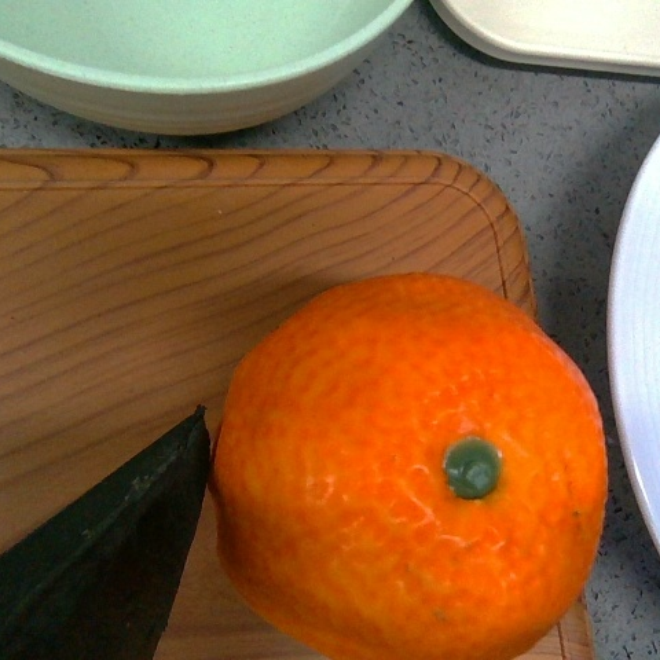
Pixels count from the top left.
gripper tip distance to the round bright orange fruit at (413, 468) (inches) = 1
